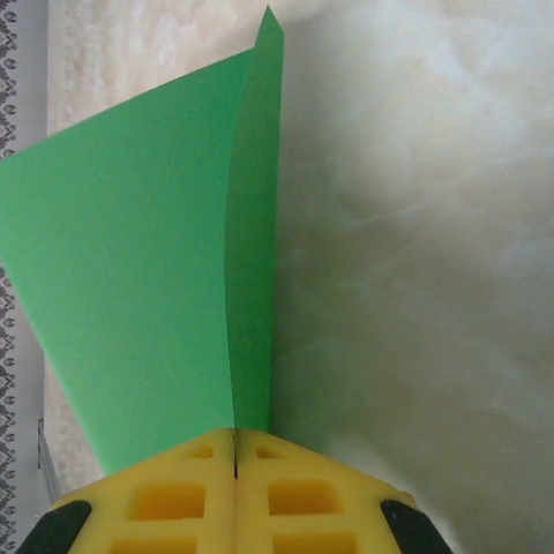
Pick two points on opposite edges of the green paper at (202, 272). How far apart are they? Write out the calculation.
Actual size ≈ 8.7 cm
Endpoints: (120, 104), (268, 407)
Apparent size = √((268 - 120)² + (407 - 104)²) = 337 px
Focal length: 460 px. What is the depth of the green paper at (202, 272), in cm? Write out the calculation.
Depth = focal length · actual size / apparent size = 460 · 8.7 / 337 = 11.9 cm
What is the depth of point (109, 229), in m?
0.11
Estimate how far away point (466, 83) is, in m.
0.08
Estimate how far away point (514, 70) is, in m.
0.07
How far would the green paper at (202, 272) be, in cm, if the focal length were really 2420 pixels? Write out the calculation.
Depth = focal length · actual size / apparent size = 2420 · 8.7 / 337 = 62.5 cm
